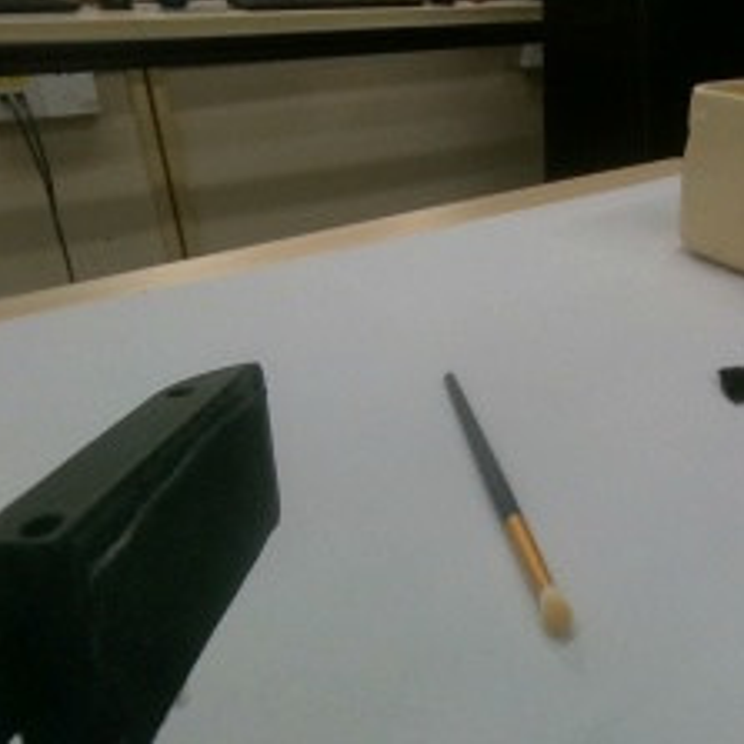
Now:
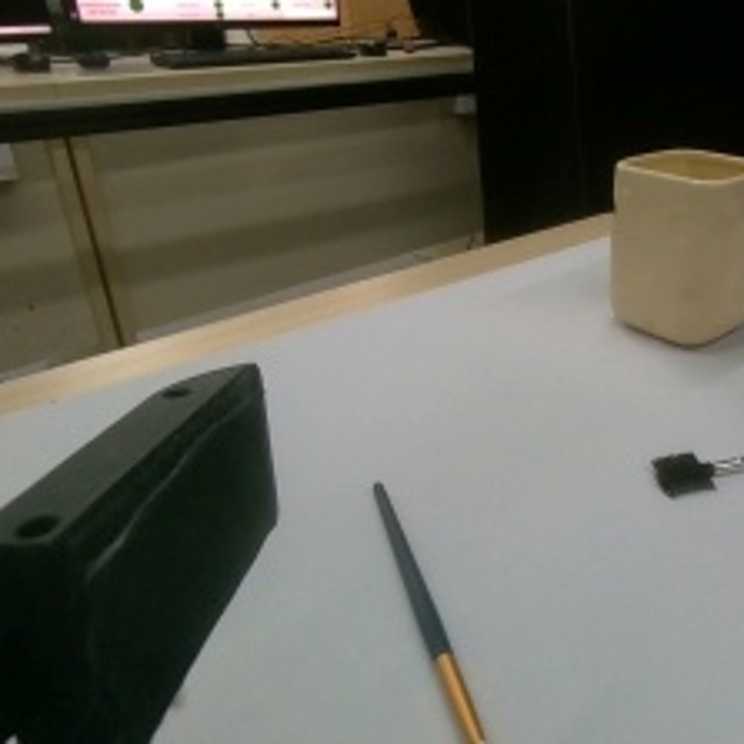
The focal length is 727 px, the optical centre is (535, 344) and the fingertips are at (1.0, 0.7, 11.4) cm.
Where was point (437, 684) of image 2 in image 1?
[507, 541]
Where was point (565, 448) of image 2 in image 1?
[631, 355]
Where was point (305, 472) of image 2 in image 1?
[377, 365]
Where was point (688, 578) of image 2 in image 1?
out of view
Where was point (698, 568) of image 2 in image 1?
out of view
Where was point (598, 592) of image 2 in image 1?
[662, 478]
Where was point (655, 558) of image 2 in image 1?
[718, 455]
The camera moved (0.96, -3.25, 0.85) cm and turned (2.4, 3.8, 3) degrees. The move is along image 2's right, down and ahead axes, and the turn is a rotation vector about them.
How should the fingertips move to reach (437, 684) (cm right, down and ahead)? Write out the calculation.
Match in image 1: (507, 541)
Lens distortion: small
With the camera's turn undone = (507, 541) rotated by (-2.4, -3.8, -3) degrees = (469, 578)
Shift in y = 578 - 684 = -106 px
Pixels from centre = 578 - 344 = 234 px
Depth = (focal length * move down - pixels from centre * move ahead) / shift = (727 * (-3.25) - 234 * 0.85) / (-106) = (-2362.75 - 198.9) / (-106) = -2561.65 / (-106) = 24.2 cm
Right of the camera = (x - centre x) * depth / focal length = (437 - 535) * 24.2 / 727 = -3.3 cm
Down from the camera = (y - centre y) * depth / focal length = (684 - 344) * 24.2 / 727 = 11.3 cm
From the fingertips = (right, down, depth) - fingertips = (-3.3, 11.3, 24.2) - (1.0, 0.7, 11.4) = (-4.3, 10.6, 12.8) cm
Between the fingers? no
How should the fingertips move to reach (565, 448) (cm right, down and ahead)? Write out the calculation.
Match in image 1: (631, 355)
Lens distortion: small
With the camera's turn undone = (631, 355) rotated by (-2.4, -3.8, -3) degrees = (584, 382)
Shift in y = 382 - 448 = -66 px
Pixels from centre = 382 - 344 = 38 px
Depth = (focal length * move down - pixels from centre * move ahead) / shift = (727 * (-3.25) - 38 * 0.85) / (-66) = (-2362.75 - 32.3) / (-66) = -2395.05 / (-66) = 36.3 cm
Right of the camera = (x - centre x) * depth / focal length = (565 - 535) * 36.3 / 727 = 1.5 cm
Down from the camera = (y - centre y) * depth / focal length = (448 - 344) * 36.3 / 727 = 5.2 cm
From the fingertips = (right, down, depth) - fingertips = (1.5, 5.2, 36.3) - (1.0, 0.7, 11.4) = (0.5, 4.5, 24.9) cm
Between the fingers? no
